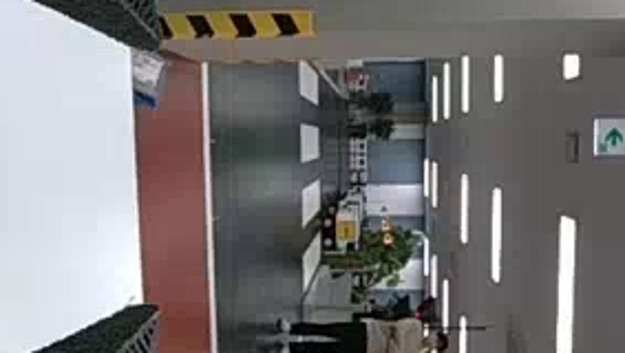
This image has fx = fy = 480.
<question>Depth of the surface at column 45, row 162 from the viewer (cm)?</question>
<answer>43.6 centimeters, roughly.</answer>
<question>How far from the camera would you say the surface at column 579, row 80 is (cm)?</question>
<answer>It's about 369.0 centimeters away.</answer>
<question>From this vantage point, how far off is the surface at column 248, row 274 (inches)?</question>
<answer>That's 165.3 inches.</answer>
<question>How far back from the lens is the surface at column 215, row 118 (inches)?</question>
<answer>That's 133.7 inches.</answer>
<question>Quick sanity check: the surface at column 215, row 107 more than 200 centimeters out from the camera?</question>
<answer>yes</answer>
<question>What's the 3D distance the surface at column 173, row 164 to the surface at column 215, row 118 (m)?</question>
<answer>Looks like 0.762 meters.</answer>
